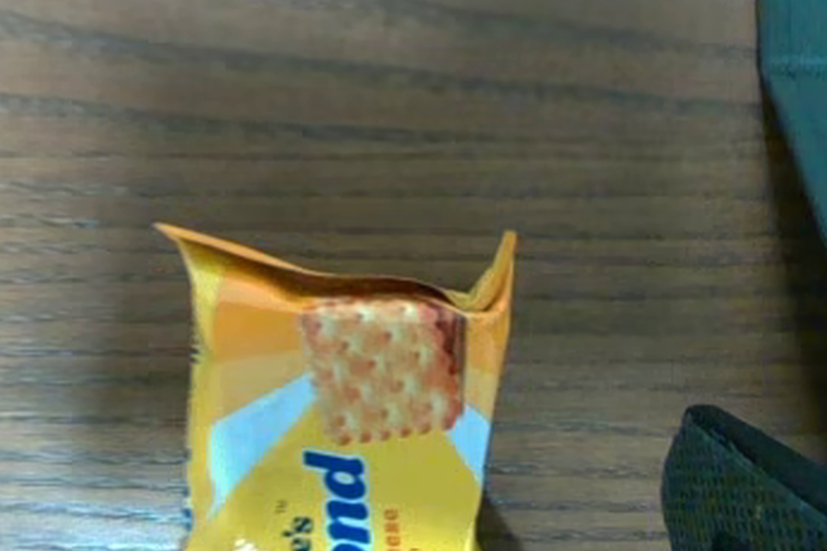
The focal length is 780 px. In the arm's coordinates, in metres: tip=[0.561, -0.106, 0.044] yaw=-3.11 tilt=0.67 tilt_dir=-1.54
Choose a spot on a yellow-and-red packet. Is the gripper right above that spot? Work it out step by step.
Yellow-and-red packet: pixel (346, 360)
Spot straight below the gripper: (302, 425)
Gap right in the picture ≈ 0.006 m
Gap up in the picture ≈ 0.009 m
Picture right, in the arm's axes = (cos(yaw), sin(yaw)) = (cos(-3.11), sin(-3.11)) = (-1.000, -0.032)
Picture up, in the arm's axes = (-sin(yaw), cos(yaw)) = (0.032, -1.000)
Move = gap right * picture right + gap up * picture up = 0.006 * (-1.000, -0.032) + 0.009 * (0.032, -1.000) = (-0.006, -0.009) m
Goal = tip + move = (0.561, -0.106) + (-0.006, -0.009) = (0.555, -0.115) m
Length of the move = sqrt((-0.006)^2 + (-0.009)^2) = 0.011 m
Lined up (within 0.02 m)? 0.011 < 0.02, so yes
